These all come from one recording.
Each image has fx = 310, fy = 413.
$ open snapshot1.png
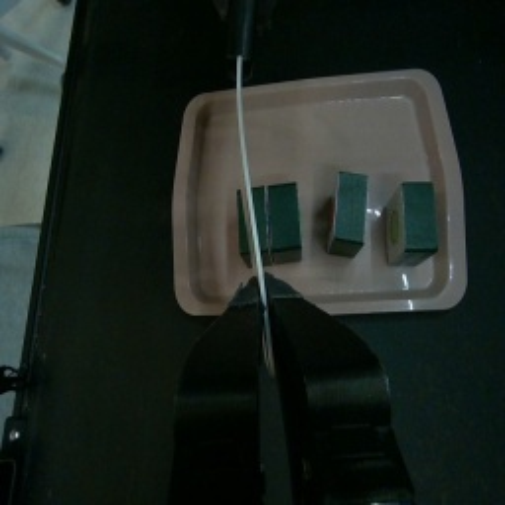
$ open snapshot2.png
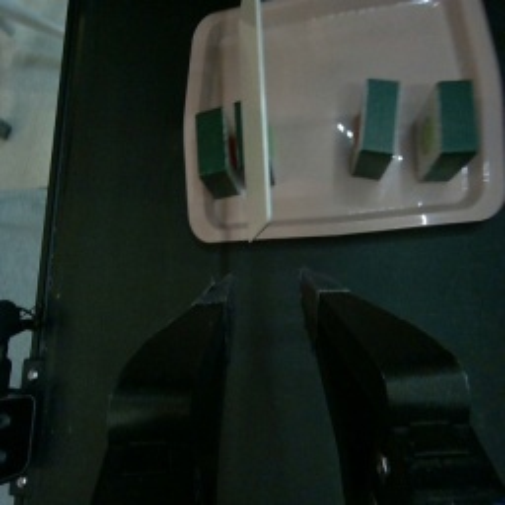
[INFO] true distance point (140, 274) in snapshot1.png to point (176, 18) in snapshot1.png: 9 inches
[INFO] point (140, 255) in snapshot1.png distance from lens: 12 inches
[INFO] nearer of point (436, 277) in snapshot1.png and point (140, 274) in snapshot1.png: point (436, 277) in snapshot1.png
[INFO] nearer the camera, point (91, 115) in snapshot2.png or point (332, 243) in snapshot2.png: point (332, 243) in snapshot2.png
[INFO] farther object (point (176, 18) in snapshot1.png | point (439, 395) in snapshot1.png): point (176, 18) in snapshot1.png
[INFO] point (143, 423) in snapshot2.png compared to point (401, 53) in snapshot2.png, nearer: point (143, 423) in snapshot2.png
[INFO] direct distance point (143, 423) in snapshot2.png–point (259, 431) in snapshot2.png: 7 inches
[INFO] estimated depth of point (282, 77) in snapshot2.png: 10 inches
